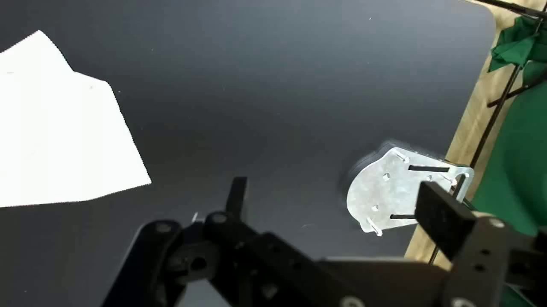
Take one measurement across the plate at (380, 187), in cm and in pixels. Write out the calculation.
Actual size ≈ 21.2 cm
Opposite edges: (346, 207), (445, 162)
Size in pixels = √((445 − 346)² + (207 − 162)²) = 109 px
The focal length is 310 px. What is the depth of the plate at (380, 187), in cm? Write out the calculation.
Depth = focal length × actual size ÷ size in pixels = 310 × 21.2 ÷ 109 = 60.3 cm
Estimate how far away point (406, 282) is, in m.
0.088
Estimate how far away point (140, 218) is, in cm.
52.5
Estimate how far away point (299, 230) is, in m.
0.626
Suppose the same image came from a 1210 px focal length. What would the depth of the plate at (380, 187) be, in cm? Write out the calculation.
Depth = focal length × actual size ÷ size in pixels = 1210 × 21.2 ÷ 109 = 235.3 cm
